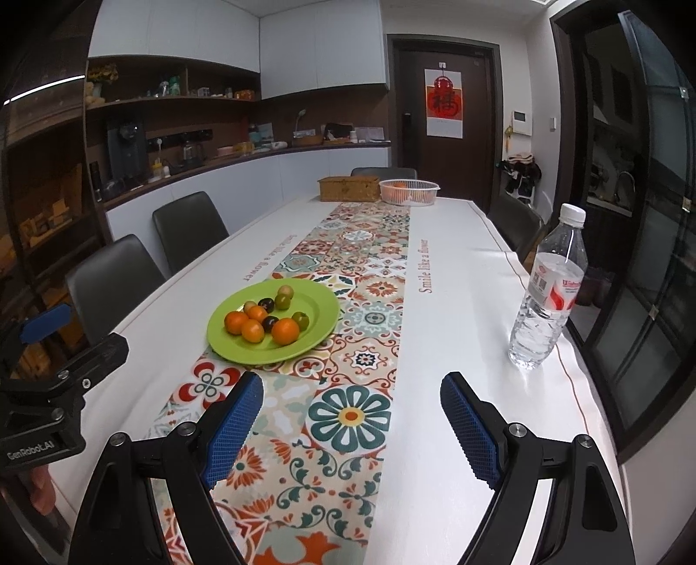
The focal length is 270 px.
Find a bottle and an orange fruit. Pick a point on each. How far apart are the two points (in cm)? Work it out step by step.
Bottle: at (559, 269), depth ≈ 23.0 cm
Orange fruit: at (286, 330), depth ≈ 35.6 cm
Offset across the image ≈ 32.6 cm
Depth offset = 35.6 − 23.0 = 12.6 cm
Total distance = √(offset across the image² + depth offset²) = √(32.6² + 12.6²) = 35.0 cm
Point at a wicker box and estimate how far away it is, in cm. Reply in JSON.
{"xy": [334, 189], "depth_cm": 109.6}
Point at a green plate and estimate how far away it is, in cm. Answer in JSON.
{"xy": [312, 299], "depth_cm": 45.7}
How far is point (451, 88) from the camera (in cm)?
170.4
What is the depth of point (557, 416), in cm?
23.8
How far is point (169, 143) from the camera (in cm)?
122.0
